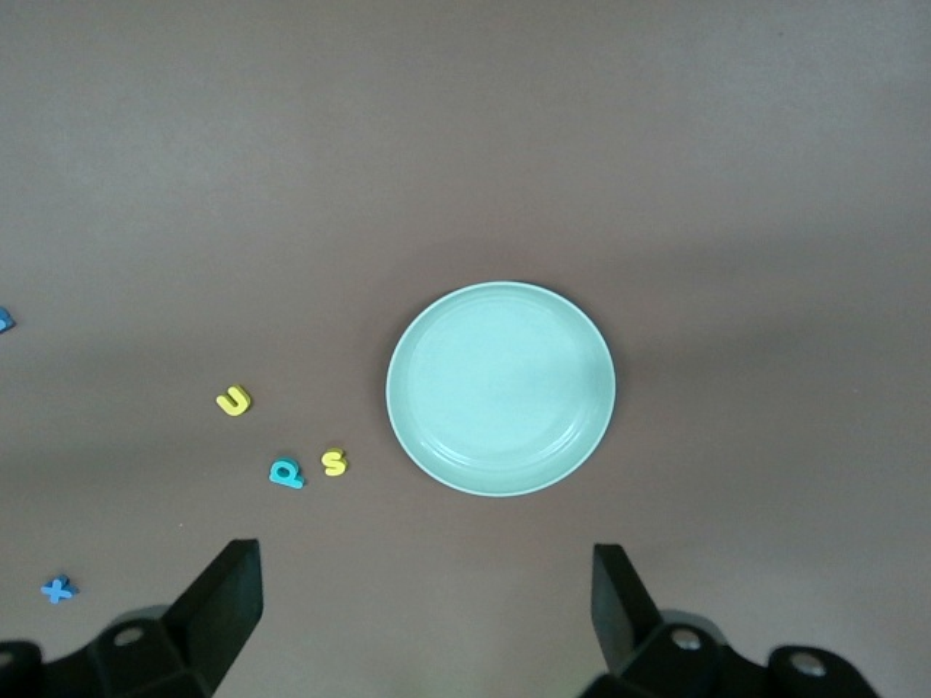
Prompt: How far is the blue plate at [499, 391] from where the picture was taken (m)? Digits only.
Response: 0.508

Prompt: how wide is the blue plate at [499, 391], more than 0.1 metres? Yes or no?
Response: yes

